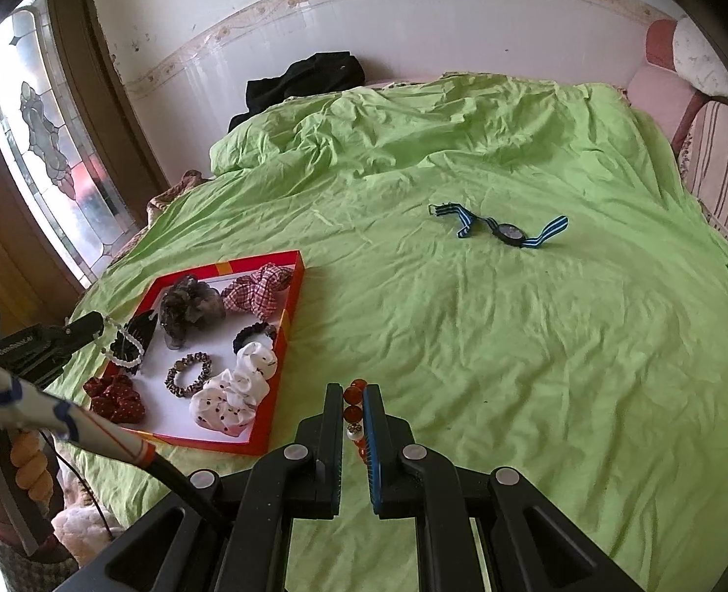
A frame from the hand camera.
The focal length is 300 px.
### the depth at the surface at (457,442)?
21.0 centimetres

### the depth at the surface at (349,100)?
56.4 centimetres

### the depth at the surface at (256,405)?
22.0 centimetres

